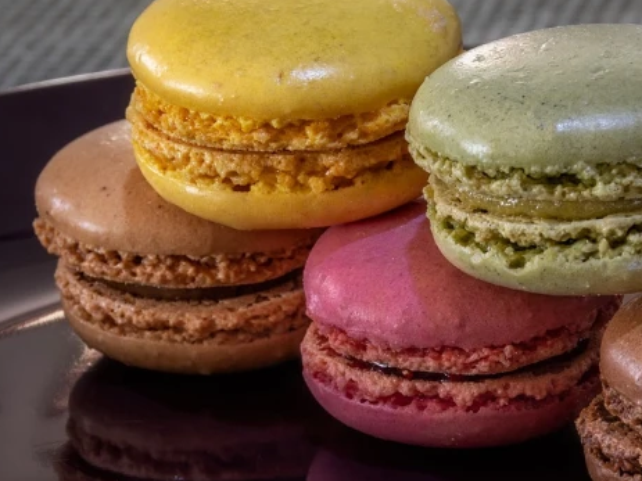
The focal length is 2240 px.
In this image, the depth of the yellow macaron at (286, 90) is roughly 30.5cm.
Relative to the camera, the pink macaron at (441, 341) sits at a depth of 29.8cm.
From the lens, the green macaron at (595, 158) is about 27.6cm away.
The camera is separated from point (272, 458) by 31.3cm.
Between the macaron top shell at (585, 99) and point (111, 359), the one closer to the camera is the macaron top shell at (585, 99).
